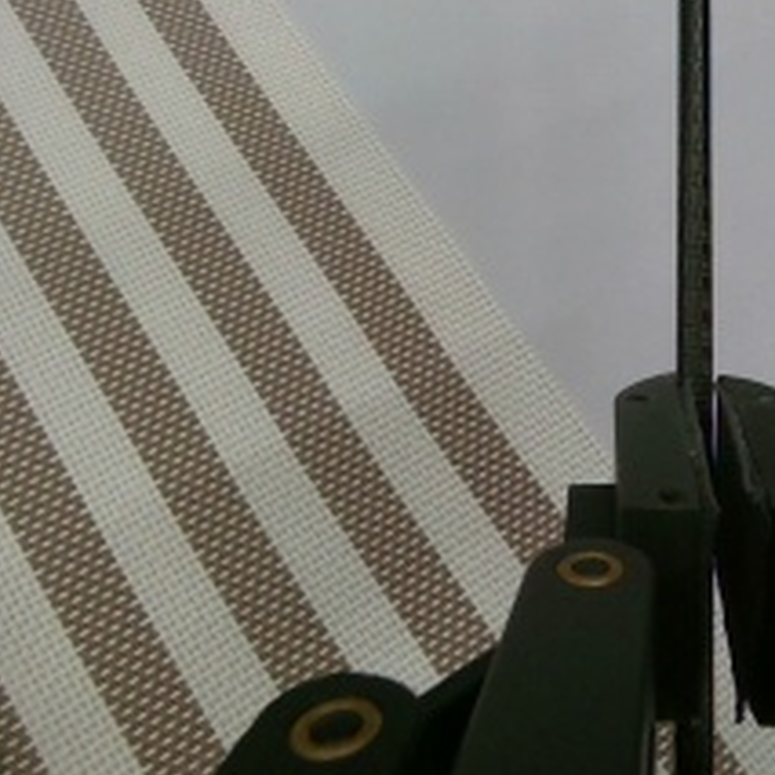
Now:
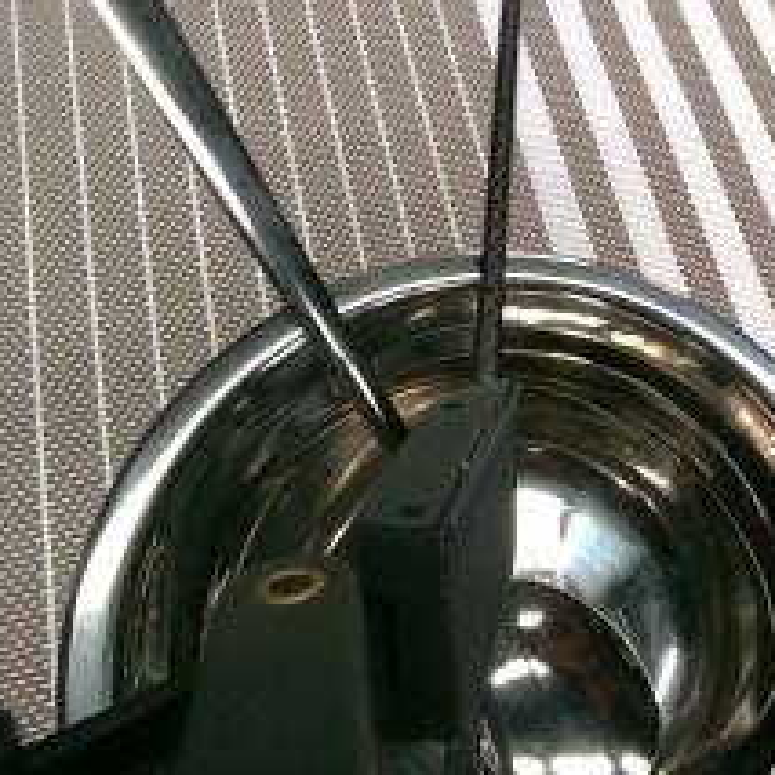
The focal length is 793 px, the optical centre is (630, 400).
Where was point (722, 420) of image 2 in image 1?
out of view
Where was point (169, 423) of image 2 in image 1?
out of view
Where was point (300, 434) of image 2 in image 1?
out of view
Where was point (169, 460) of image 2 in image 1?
out of view
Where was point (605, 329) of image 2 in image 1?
out of view
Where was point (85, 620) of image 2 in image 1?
out of view
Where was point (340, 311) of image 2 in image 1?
out of view
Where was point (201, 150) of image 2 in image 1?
out of view
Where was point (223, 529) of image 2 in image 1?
out of view
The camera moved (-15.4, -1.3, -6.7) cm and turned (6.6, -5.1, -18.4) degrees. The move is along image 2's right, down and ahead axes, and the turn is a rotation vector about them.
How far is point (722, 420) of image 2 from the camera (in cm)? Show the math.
In image 1: out of view, so can't triangulate
Depth ~ 16.4 cm
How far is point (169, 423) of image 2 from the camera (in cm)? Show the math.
In image 1: out of view, so can't triangulate
Depth ~ 13.1 cm
